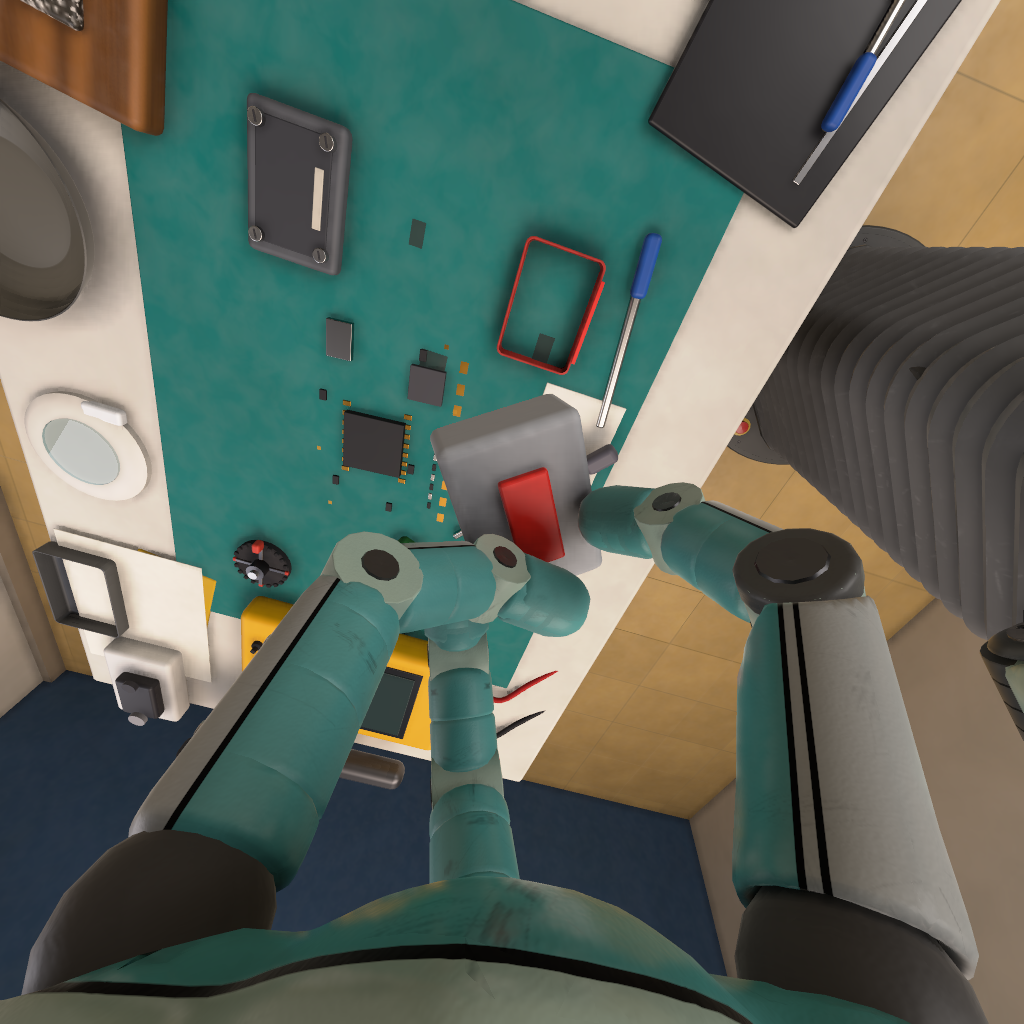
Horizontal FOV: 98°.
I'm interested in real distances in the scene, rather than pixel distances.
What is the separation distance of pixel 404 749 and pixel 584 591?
1215 mm

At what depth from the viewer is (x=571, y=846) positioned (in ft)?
7.68

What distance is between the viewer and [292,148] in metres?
0.48

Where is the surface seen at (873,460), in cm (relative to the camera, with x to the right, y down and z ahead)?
(53.4, -7.6, 65.4)

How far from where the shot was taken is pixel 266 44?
46.2cm

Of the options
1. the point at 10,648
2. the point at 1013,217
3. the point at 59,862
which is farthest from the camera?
the point at 10,648

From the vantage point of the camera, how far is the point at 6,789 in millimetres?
1873

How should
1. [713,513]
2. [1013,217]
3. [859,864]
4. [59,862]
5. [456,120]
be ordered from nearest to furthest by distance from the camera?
[859,864], [713,513], [456,120], [1013,217], [59,862]

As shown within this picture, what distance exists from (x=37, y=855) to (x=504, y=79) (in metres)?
2.90

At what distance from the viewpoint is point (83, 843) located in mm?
1810

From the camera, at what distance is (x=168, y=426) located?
2.295ft

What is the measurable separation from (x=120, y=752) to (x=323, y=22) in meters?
2.85

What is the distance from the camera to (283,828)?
4.8cm

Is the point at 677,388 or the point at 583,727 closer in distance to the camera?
the point at 677,388

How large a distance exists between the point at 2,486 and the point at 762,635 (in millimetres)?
2621

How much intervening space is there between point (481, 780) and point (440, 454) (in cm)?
8.2

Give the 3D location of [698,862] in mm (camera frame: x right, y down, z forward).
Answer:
(1040, 1955, 2468)

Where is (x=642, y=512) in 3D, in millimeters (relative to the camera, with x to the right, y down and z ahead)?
(31, 0, 105)

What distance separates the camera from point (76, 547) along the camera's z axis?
2.763ft

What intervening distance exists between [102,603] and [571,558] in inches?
46.48

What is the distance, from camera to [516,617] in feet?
0.36

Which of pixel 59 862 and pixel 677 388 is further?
pixel 59 862

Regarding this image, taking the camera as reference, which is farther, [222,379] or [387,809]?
[387,809]
